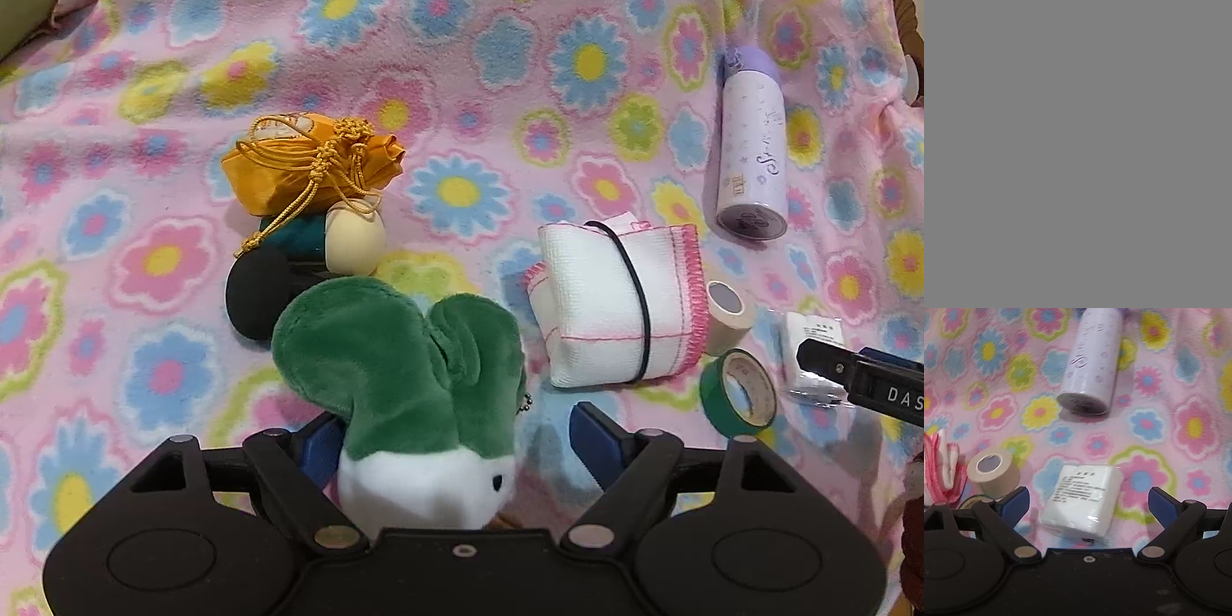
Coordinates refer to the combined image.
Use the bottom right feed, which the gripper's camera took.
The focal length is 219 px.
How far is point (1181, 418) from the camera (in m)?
0.232
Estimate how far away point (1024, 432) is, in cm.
25.8
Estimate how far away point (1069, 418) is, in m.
0.270
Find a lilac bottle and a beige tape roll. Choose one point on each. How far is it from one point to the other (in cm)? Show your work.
Lilac bottle: at (1093, 358), depth ≈ 23.7 cm
Beige tape roll: at (993, 469), depth ≈ 18.3 cm
Gap across the image ≈ 14.9 cm
Depth gap = 23.7 − 18.3 = 5.4 cm
Distance = √(gap across the image² + depth gap²) = √(14.9² + 5.4²) = 15.8 cm
